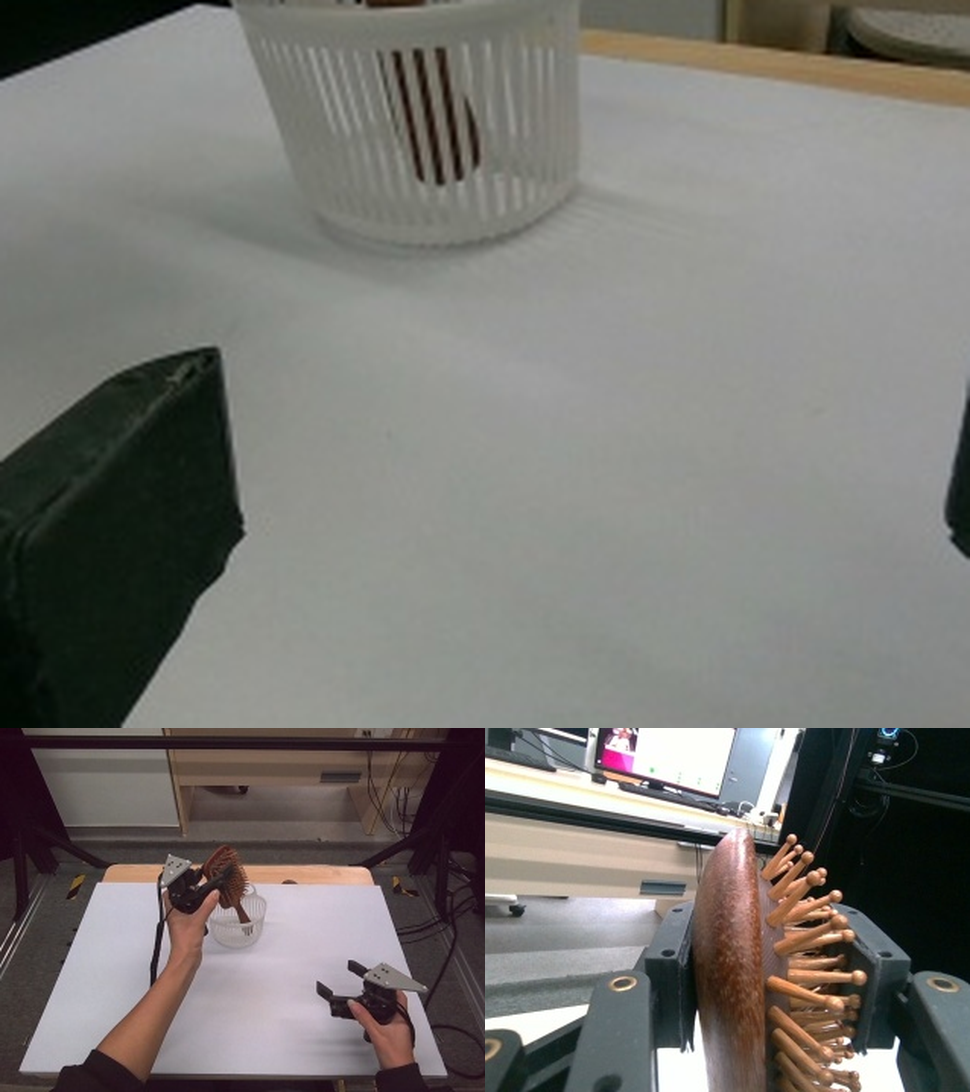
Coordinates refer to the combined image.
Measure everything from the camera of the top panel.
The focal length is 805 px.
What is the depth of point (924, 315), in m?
0.256
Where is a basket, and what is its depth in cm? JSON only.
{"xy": [429, 104], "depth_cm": 27.9}
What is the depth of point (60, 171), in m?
0.421
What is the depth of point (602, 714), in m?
0.165
